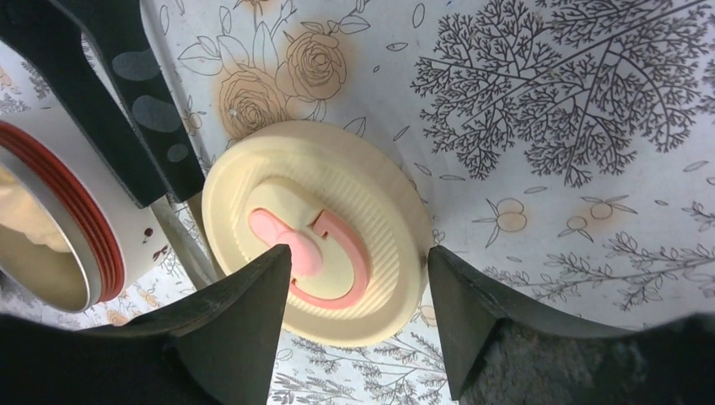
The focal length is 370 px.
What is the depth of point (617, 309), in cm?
14.3
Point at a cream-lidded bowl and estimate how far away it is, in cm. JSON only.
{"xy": [83, 242], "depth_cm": 16.8}
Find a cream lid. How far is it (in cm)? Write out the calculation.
Location: (306, 190)
Edges: (233, 147), (412, 313)
Size in the image = sqrt((412 - 233)**2 + (313 - 147)**2) = 244 px
Real size ~ 10.6 cm
Distance = focal length * real size / size in the image = 370 * 10.6 / 244 = 16.1 cm
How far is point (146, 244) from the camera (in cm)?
19.5
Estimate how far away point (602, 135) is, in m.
0.118
